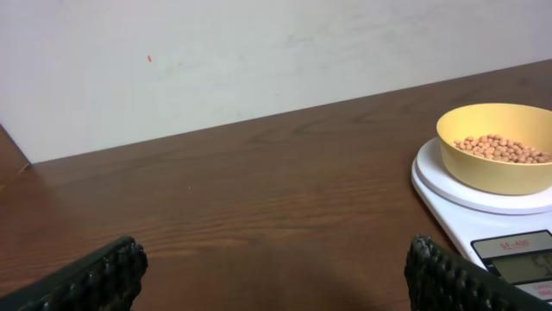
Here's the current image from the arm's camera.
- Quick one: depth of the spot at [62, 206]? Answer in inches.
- Looks like 17.8 inches.
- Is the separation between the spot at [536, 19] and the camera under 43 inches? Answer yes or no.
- Yes
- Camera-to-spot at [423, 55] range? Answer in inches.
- Its depth is about 22.8 inches.
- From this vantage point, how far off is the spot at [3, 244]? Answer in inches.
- 15.5 inches or so.
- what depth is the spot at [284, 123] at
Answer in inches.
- The spot at [284, 123] sits about 22.4 inches away.
